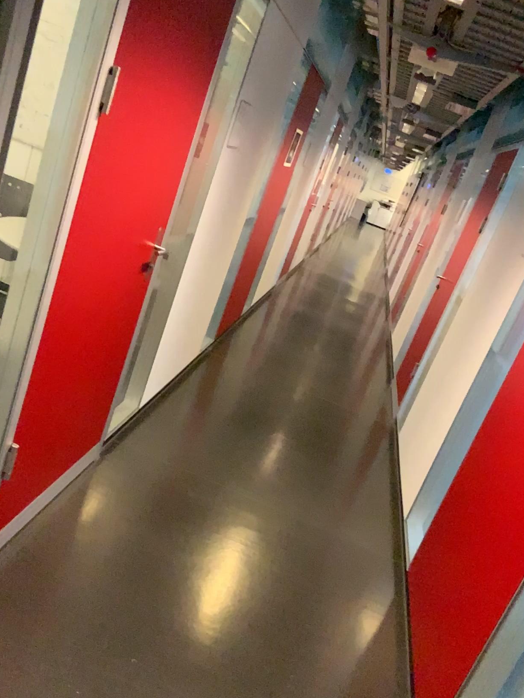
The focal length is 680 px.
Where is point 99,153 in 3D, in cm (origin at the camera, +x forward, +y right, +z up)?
(191, -46, 55)

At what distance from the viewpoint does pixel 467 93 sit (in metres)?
4.36

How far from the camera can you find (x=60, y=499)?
2.71 meters

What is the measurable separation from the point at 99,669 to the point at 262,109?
294 centimetres

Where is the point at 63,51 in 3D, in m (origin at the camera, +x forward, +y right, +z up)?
(1.70, -0.49, 0.74)

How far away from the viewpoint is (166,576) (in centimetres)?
251

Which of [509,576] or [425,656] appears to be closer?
[509,576]

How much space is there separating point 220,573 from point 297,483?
3.48ft

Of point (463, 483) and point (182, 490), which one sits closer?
point (463, 483)

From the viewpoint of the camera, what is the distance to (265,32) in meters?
3.20

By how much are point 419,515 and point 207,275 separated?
77.1 inches

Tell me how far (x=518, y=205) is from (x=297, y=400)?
74.3 inches

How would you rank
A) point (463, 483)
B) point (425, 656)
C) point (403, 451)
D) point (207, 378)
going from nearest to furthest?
point (425, 656) < point (463, 483) < point (403, 451) < point (207, 378)

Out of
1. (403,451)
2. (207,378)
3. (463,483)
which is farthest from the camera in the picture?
(207,378)

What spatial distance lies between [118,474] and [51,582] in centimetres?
84

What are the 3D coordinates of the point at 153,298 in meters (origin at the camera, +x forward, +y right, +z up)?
(3.26, -0.52, 0.24)

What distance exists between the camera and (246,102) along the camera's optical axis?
345 cm

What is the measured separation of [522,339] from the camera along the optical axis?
2.63 meters

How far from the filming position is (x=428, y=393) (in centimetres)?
407

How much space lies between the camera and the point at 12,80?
43.9 inches

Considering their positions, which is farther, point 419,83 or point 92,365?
point 419,83

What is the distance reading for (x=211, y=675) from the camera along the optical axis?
212 cm

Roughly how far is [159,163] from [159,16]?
0.58 metres
